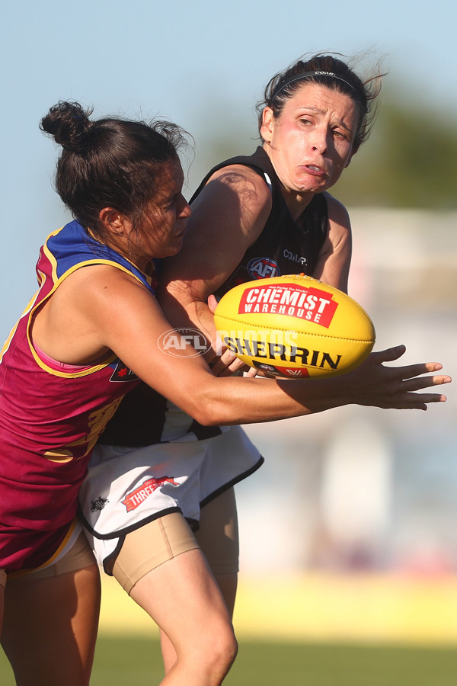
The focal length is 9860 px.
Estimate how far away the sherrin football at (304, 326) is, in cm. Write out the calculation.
Edges: (215, 326), (374, 327)
True size ~ 23.6 cm
Size in pixels = sqrt((374 - 215)**2 + (327 - 326)**2) = 159 px
Distance from the camera = focal length * true size / size in pixels = 9860 * 23.6 / 159 = 1463.5 cm
